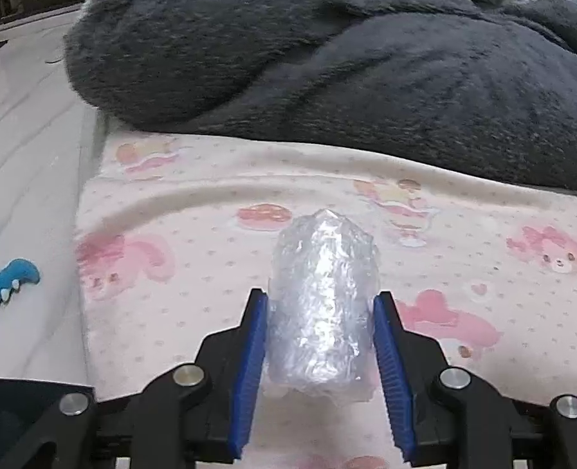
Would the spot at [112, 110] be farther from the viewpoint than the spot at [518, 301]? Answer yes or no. Yes
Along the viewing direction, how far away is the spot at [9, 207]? 79.3 cm
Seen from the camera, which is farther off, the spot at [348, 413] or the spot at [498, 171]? The spot at [498, 171]
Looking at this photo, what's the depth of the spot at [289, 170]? 24.1 cm
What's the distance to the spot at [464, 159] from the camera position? 24.8 cm
